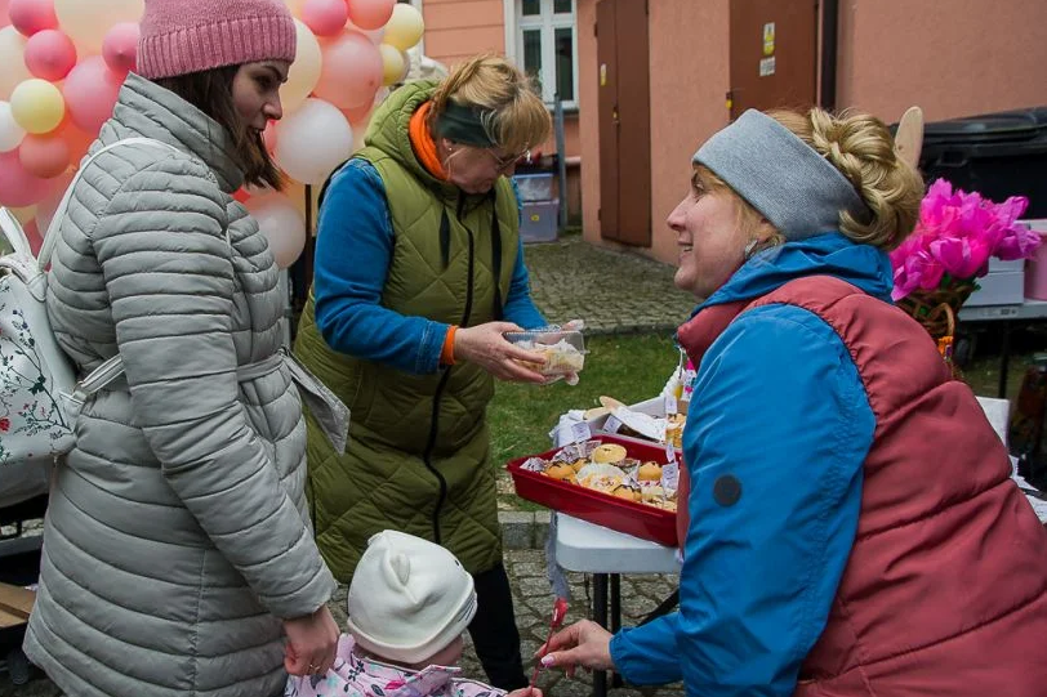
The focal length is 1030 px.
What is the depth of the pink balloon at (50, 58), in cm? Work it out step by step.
Edge pixels: (24, 55), (77, 55)
Actual size ~ 20.3 cm
Size in the image = 77 - 24 = 53 px
Distance from the camera = focal length * actual size / size in the image = 1030 * 20.3 / 53 = 394.5 cm
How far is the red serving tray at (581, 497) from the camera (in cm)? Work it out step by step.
Edge pixels: (508, 463), (677, 516)
Actual size ~ 34.5 cm
Size in the image = sqrt((677 - 508)**2 + (516 - 463)**2) = 177 px
Distance from the camera = focal length * actual size / size in the image = 1030 * 34.5 / 177 = 200.8 cm
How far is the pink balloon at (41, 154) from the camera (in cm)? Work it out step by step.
Edge pixels: (18, 155), (71, 155)
Actual size ~ 20.6 cm
Size in the image = 71 - 18 = 53 px
Distance from the camera = focal length * actual size / size in the image = 1030 * 20.6 / 53 = 400.3 cm
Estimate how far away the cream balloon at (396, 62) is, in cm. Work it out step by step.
Edge pixels: (386, 43), (390, 87)
Actual size ~ 18.3 cm
Size in the image = sqrt((390 - 386)**2 + (87 - 43)**2) = 44 px
Distance from the camera = focal length * actual size / size in the image = 1030 * 18.3 / 44 = 428.4 cm
